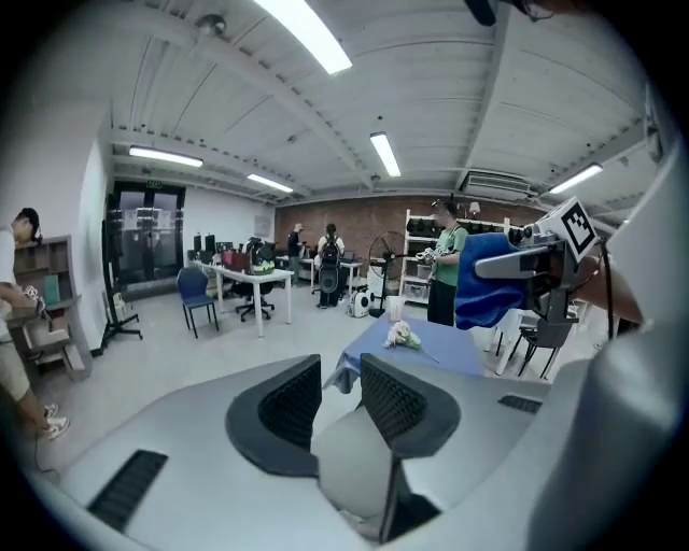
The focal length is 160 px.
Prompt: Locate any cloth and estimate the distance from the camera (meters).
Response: (490, 285), 0.16 metres

